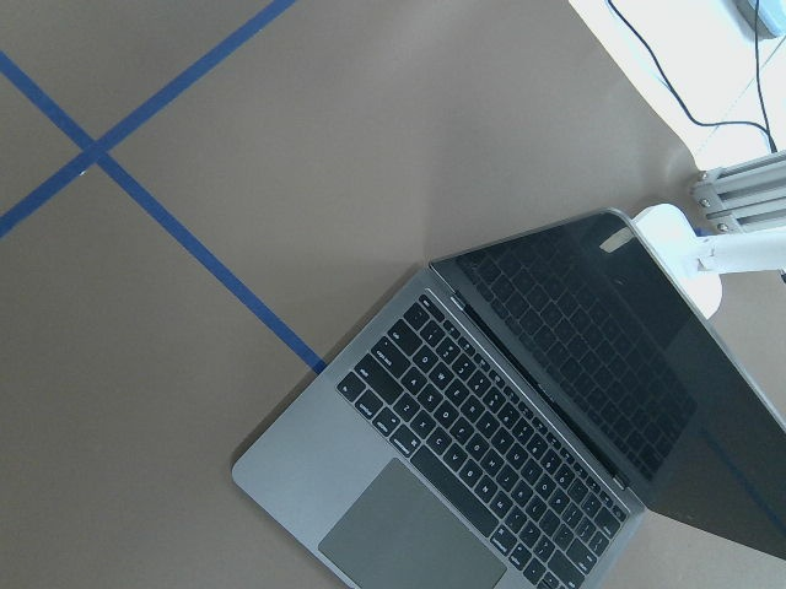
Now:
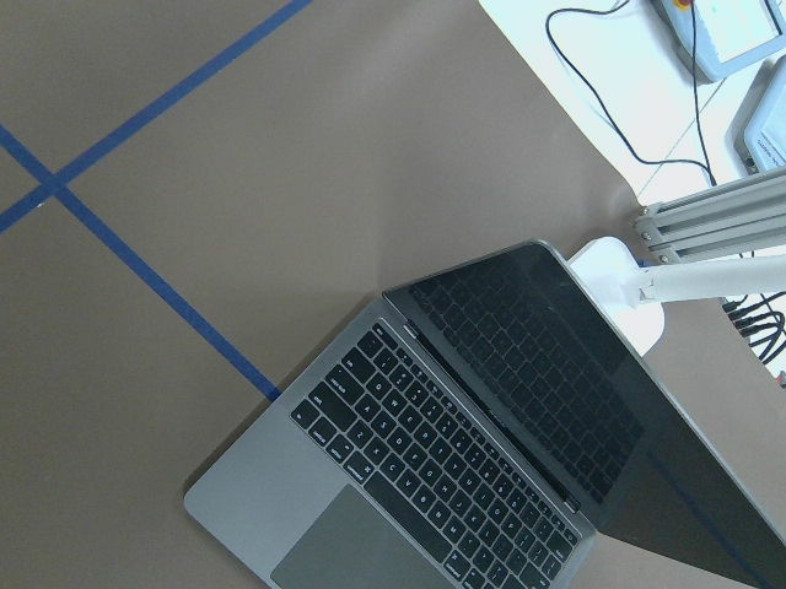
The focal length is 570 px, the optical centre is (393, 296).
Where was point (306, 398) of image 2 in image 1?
[352, 370]
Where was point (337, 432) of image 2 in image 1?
[383, 405]
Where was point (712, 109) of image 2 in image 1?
[774, 67]
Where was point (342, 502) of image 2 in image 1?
[388, 475]
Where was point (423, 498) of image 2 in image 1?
[469, 473]
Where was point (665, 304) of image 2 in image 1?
[723, 276]
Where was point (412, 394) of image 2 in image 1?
[459, 367]
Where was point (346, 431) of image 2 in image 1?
[393, 404]
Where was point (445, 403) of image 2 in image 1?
[492, 376]
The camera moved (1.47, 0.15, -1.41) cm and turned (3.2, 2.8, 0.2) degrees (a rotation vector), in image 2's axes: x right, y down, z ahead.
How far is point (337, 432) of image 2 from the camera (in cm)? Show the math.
Same point in image 1: (383, 405)
Lens distortion: small
Corrected for the turn = (383, 405) rotated by (-3.2, -2.8, -0.2) degrees = (355, 439)
Shift in x = 355 − 337 = 18 px
Pixels from centre = 355 − 393 = -38 px
Depth = (focal length × move right − pixels from centre × move ahead) ÷ shift = (570 × 1.47 − (-38) × (-1.41)) ÷ 18 = (837.9 − 53.58) ÷ 18 = 784.32 ÷ 18 = 43.6 cm
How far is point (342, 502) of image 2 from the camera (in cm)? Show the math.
Same point in image 1: (388, 475)
Lens distortion: small
Corrected for the turn = (388, 475) rotated by (-3.2, -2.8, -0.2) degrees = (360, 511)
Shift in x = 360 − 342 = 18 px
Pixels from centre = 360 − 393 = -33 px
Depth = (focal length × move right − pixels from centre × move ahead) ÷ shift = (570 × 1.47 − (-33) × (-1.41)) ÷ 18 = (837.9 − 46.53) ÷ 18 = 791.37 ÷ 18 = 44.0 cm
